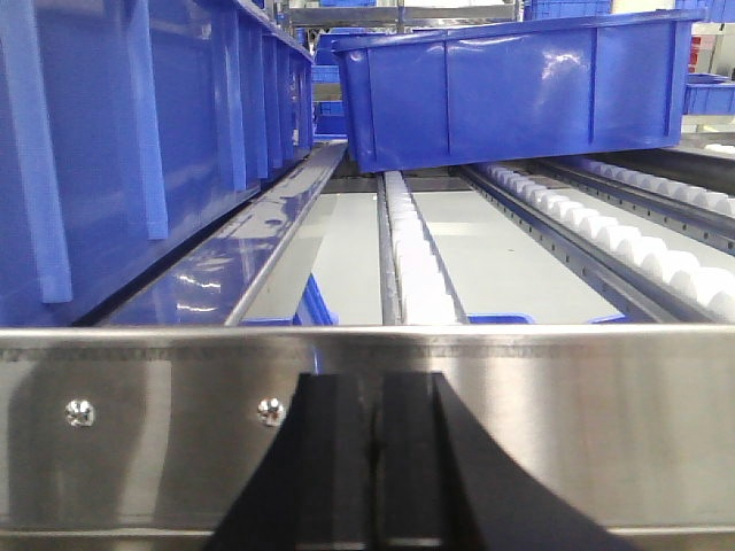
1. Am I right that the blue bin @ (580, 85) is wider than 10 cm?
yes
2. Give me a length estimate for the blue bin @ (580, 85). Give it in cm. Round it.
43 cm
